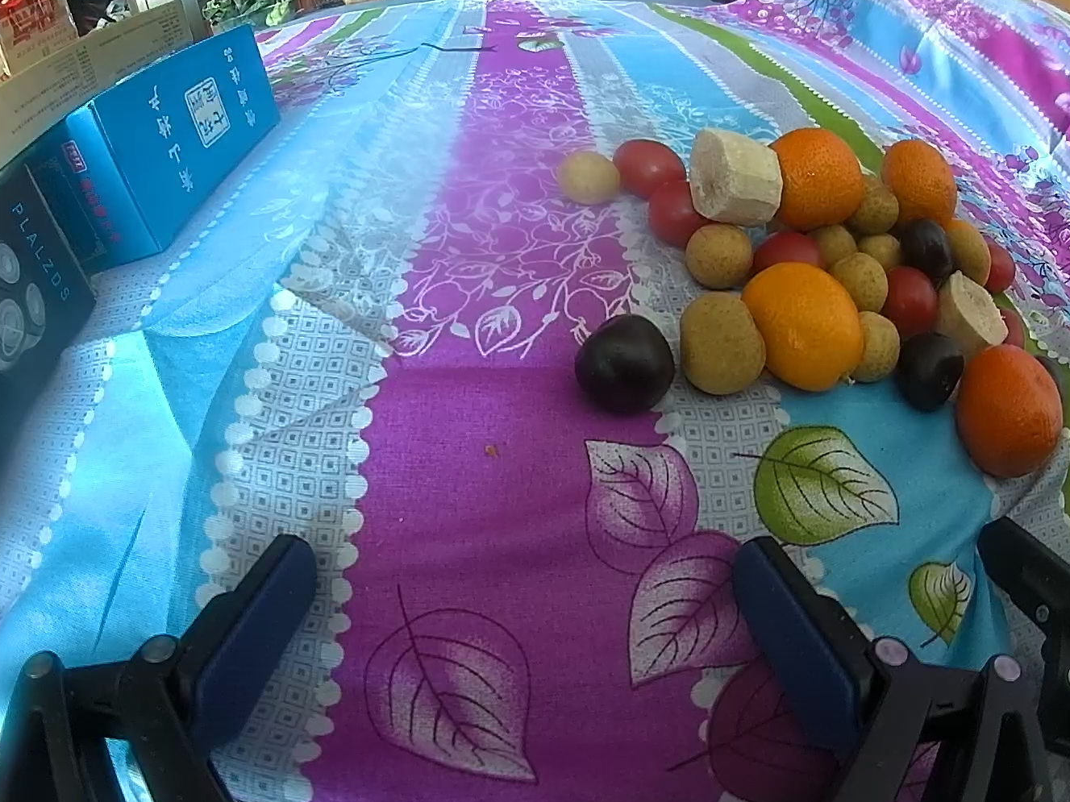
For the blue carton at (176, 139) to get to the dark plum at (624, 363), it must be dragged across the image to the right.
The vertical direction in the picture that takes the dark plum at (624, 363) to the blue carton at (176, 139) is up.
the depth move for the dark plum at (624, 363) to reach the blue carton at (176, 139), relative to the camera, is farther
